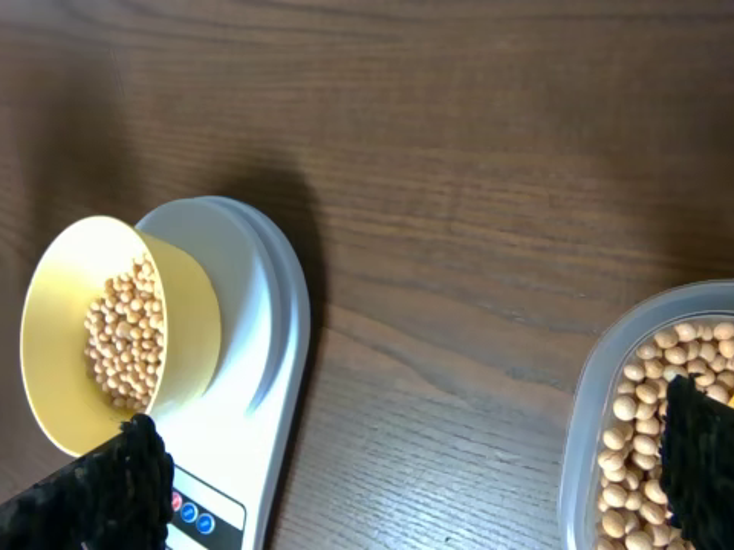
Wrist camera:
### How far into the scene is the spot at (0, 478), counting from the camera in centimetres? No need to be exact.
~42 cm

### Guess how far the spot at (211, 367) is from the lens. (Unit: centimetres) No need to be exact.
~26 cm

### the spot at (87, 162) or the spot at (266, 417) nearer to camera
the spot at (266, 417)

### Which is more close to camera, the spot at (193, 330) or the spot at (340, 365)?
the spot at (193, 330)

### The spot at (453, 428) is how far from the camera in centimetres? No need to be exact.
~24 cm

